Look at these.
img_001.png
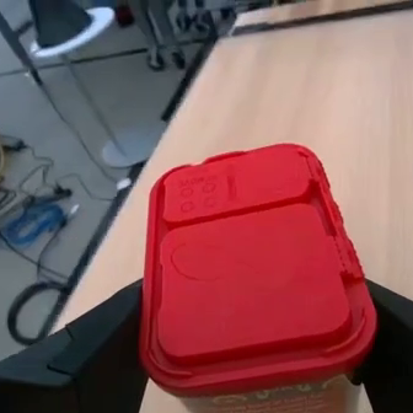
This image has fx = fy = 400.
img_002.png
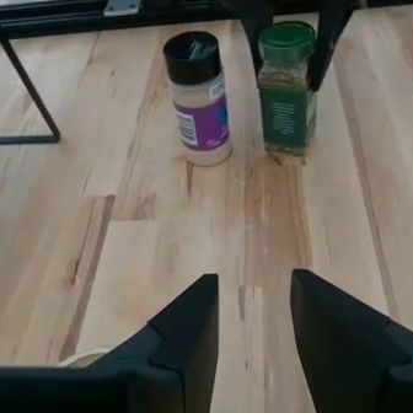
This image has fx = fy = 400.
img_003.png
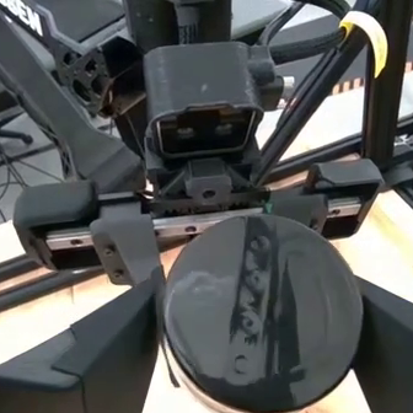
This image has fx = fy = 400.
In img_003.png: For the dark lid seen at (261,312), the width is 43 mm.
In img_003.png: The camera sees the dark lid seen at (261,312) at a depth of 85 mm.
